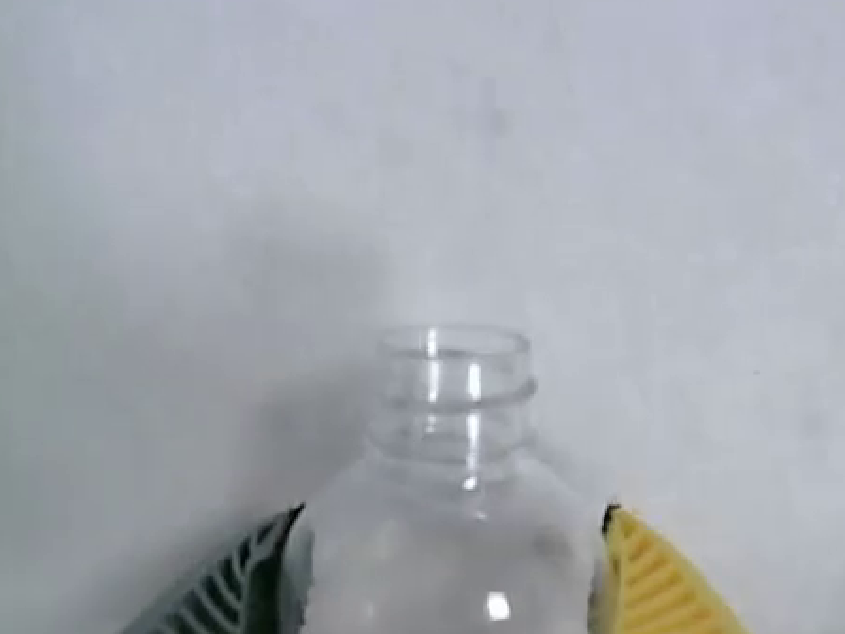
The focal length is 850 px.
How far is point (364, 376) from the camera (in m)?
0.129
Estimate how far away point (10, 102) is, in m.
0.126
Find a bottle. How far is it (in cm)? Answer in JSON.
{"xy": [446, 561], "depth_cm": 10.3}
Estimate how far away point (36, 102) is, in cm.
12.6
